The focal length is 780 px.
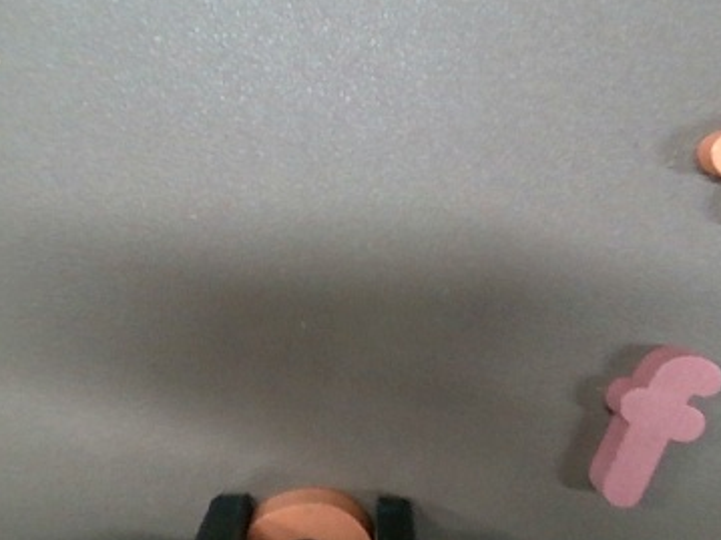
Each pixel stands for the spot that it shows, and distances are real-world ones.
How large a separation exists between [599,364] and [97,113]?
10.9cm

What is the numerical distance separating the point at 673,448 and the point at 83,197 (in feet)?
0.418

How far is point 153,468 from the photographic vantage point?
15.7 cm

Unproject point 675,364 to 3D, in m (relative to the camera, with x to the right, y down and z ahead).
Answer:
(0.060, 0.018, 0.148)

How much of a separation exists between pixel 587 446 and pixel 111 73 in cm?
11.8

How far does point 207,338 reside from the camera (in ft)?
0.500

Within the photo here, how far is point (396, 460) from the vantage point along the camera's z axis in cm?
15.8

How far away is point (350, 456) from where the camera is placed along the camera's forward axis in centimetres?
15.8

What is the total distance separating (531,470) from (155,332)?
3.16 inches

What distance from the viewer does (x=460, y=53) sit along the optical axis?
0.475ft

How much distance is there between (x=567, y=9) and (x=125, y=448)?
0.121 metres

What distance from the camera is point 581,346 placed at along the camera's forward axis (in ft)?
0.509

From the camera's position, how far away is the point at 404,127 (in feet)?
0.482

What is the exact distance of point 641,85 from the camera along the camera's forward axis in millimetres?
147

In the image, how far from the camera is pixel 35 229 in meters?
0.148

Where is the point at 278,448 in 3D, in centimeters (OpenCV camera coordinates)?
(-1.7, 3.6, 15.7)

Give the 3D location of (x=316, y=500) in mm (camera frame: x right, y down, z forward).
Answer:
(-9, 45, 154)

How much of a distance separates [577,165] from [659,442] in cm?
5.6
